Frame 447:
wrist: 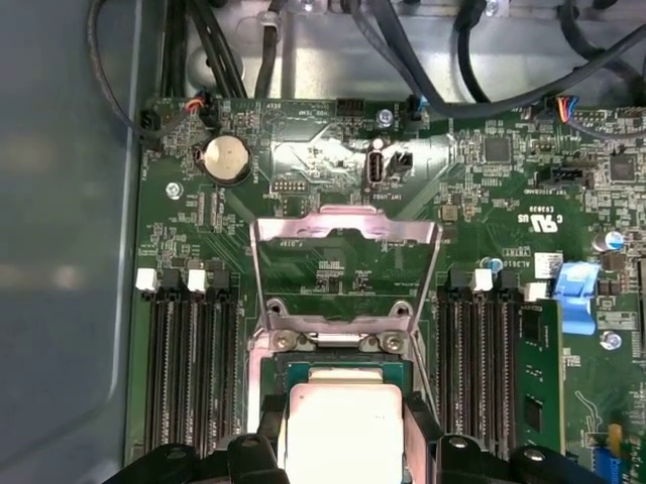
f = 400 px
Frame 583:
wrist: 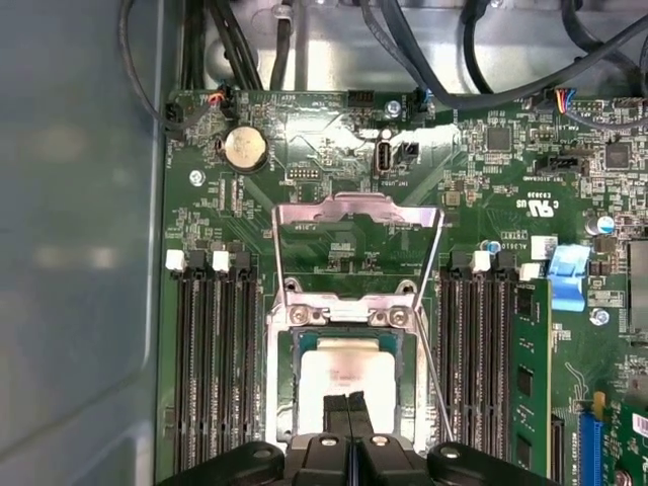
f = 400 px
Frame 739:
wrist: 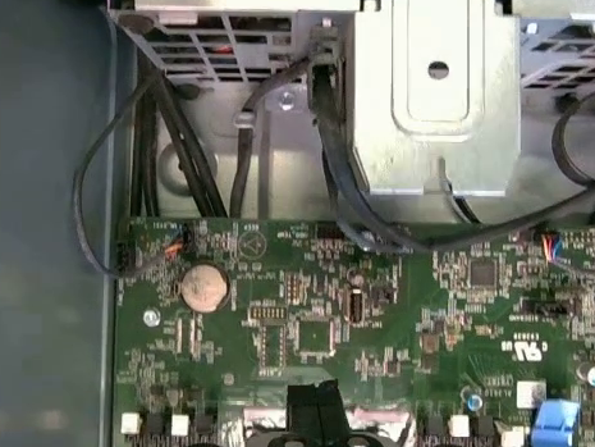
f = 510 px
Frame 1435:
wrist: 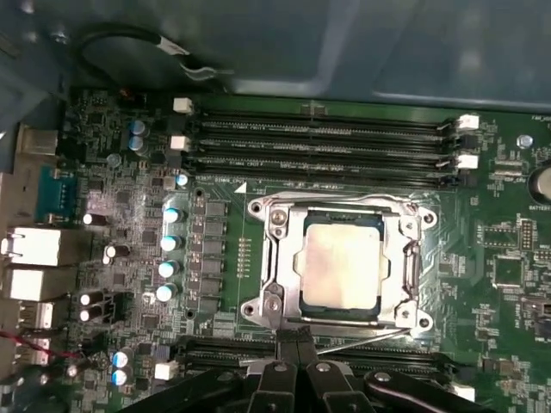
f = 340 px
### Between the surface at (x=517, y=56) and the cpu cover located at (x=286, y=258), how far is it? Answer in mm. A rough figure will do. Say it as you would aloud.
One hundred thirty-five millimetres

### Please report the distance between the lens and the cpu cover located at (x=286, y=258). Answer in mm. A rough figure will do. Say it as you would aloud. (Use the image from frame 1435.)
One hundred seventy-nine millimetres

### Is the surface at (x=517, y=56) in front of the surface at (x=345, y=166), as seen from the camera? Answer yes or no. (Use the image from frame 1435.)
Yes

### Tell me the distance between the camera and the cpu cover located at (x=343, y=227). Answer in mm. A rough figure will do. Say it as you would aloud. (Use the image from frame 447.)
One hundred seventy-nine millimetres

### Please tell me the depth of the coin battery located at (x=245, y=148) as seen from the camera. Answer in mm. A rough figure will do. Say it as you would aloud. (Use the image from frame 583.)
One hundred eighty-nine millimetres

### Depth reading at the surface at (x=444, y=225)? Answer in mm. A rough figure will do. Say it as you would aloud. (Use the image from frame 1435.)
One hundred eighty-six millimetres

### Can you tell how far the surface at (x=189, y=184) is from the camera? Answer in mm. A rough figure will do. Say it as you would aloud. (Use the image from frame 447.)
One hundred eighty millimetres

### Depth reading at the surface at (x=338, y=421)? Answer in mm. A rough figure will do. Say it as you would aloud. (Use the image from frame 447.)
One hundred forty-seven millimetres

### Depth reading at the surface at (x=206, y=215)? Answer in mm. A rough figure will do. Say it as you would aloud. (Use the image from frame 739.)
Two hundred thirty-four millimetres

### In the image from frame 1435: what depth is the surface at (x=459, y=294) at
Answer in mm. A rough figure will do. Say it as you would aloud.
One hundred eighty-three millimetres

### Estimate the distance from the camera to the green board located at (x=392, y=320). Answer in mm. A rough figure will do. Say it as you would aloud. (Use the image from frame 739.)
Two hundred twenty-eight millimetres

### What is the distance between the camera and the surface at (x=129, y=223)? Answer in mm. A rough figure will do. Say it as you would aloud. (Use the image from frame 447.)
One hundred seventy-four millimetres

